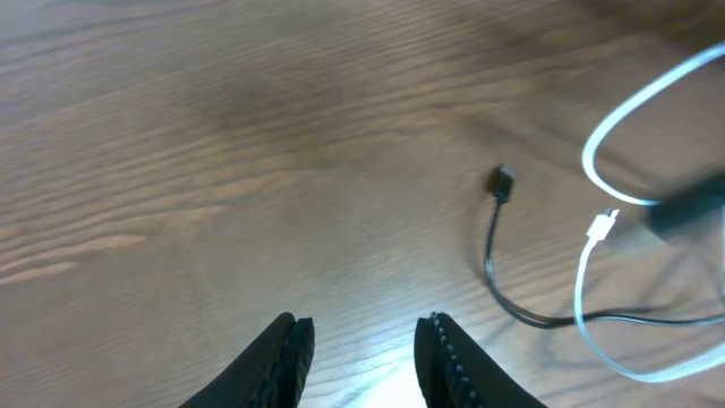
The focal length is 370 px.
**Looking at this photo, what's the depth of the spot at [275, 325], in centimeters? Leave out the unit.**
8.7

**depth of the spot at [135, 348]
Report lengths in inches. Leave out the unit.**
12.0

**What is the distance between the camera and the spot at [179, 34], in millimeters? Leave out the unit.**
346

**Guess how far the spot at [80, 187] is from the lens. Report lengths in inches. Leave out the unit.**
12.7

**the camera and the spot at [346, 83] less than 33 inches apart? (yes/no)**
Yes

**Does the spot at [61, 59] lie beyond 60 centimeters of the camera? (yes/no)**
No

